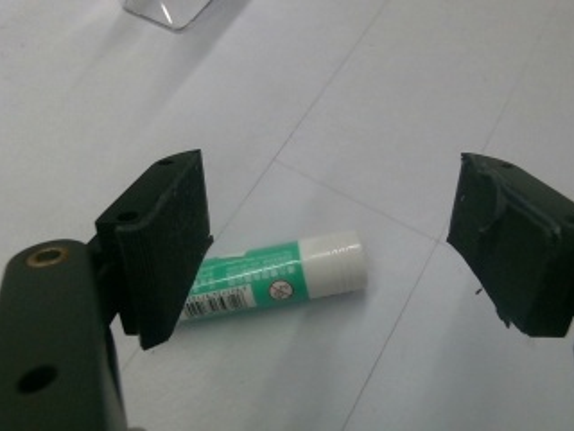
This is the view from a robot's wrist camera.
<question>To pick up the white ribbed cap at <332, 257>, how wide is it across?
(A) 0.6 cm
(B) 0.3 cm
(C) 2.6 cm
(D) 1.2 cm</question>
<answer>C</answer>
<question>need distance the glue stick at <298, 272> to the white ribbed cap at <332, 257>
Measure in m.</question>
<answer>0.015 m</answer>
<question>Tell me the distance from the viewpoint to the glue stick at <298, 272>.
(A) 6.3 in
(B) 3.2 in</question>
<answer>A</answer>
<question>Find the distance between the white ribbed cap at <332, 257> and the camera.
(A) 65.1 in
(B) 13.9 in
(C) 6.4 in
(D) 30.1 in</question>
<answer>C</answer>
